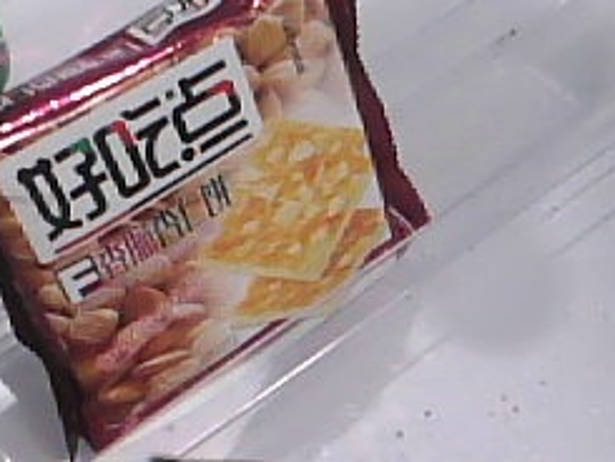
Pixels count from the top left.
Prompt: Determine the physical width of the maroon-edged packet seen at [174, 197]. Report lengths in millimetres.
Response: Approximately 135 millimetres.

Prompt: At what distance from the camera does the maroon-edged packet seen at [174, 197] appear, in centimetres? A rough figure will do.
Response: Approximately 37 centimetres.

